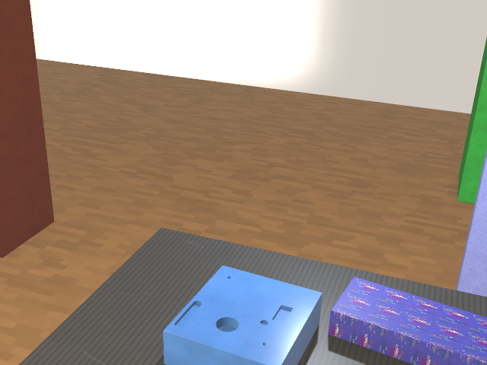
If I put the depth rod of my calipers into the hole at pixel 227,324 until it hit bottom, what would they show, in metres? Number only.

0.017

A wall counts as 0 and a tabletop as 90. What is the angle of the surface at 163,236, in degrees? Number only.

90

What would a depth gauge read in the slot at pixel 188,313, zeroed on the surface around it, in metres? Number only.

0.006

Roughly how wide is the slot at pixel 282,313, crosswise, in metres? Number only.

0.020

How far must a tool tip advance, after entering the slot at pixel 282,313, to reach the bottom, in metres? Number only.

0.005

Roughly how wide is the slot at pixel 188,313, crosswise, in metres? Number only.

0.015

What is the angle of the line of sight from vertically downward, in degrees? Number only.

66

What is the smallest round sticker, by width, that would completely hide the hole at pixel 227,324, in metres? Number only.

0.036

